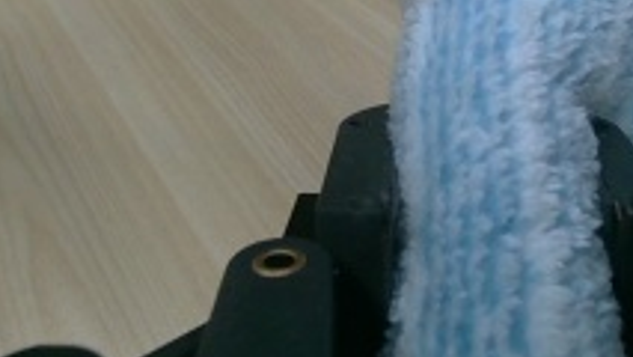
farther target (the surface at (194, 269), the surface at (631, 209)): The surface at (194, 269)
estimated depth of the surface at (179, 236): 8.0 inches
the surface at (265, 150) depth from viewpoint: 8.5 inches
